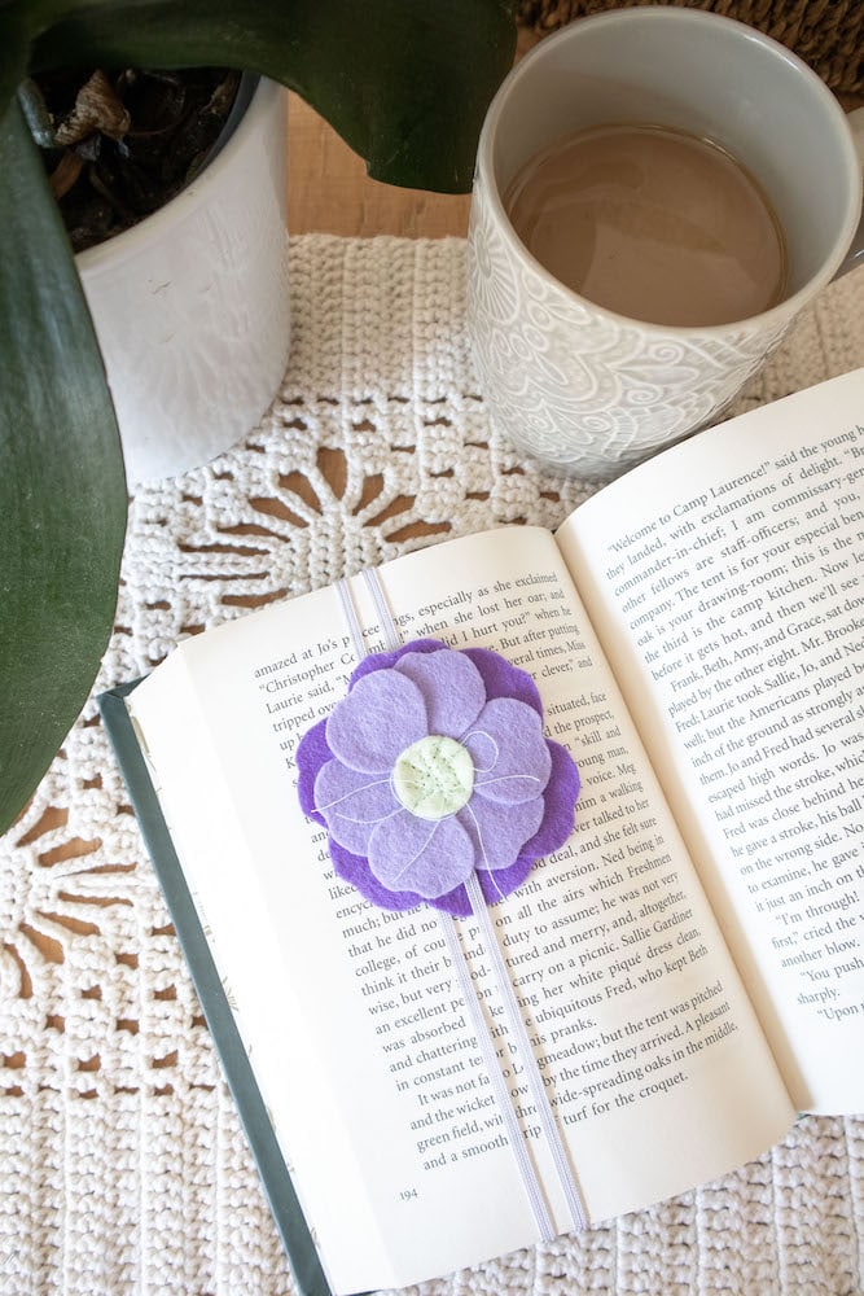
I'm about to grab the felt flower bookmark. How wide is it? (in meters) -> 0.072 metres.
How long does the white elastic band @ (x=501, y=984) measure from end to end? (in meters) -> 0.192 metres.
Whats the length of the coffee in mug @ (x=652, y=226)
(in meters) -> 0.083 metres.
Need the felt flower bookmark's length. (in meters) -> 0.195 metres.
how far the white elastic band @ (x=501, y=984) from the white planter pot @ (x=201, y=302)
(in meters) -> 0.204 metres.
